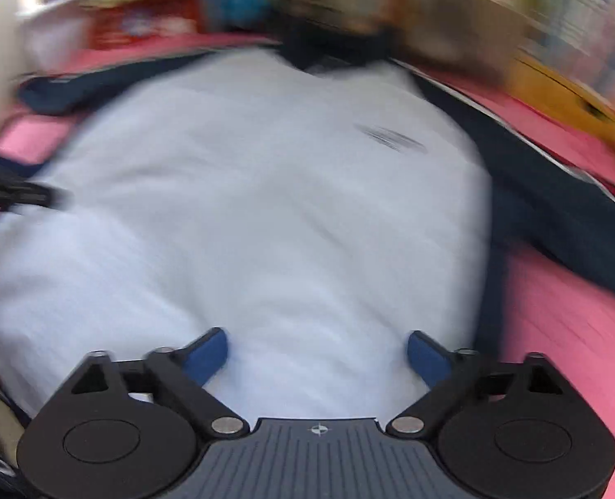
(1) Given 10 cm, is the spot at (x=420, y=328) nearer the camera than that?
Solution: No
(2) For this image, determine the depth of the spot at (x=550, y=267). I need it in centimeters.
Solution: 19.6
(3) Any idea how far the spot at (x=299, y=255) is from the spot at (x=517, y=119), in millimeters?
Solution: 436
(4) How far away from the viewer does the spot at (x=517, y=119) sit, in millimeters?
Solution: 365
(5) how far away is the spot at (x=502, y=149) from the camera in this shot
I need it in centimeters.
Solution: 26.3
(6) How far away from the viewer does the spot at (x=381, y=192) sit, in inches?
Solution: 8.1
